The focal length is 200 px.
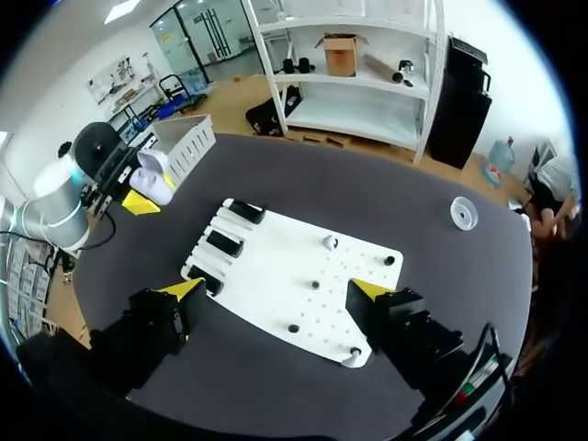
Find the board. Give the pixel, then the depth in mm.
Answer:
(275, 262), 257 mm

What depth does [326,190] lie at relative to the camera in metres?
0.310

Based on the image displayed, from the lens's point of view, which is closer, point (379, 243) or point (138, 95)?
point (379, 243)

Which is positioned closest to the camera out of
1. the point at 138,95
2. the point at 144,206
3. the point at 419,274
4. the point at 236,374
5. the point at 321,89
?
the point at 144,206

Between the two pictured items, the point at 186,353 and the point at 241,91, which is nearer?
the point at 186,353

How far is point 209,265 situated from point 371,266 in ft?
0.755

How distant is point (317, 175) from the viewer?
33.0 centimetres

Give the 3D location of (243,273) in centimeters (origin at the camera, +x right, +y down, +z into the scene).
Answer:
(-5.5, 8.2, 25.8)

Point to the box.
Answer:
(178, 143)

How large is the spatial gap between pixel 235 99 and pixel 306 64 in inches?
66.88

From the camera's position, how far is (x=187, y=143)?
0.383 m

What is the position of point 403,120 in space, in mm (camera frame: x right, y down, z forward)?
(1003, -775, 1243)

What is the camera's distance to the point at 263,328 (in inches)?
8.41

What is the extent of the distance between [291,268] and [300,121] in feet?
4.804

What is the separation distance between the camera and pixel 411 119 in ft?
4.065

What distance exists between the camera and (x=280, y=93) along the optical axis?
1535 millimetres

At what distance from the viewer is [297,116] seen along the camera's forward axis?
1506mm

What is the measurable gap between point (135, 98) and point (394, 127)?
4311 millimetres

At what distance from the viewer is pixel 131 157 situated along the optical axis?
18.4 centimetres
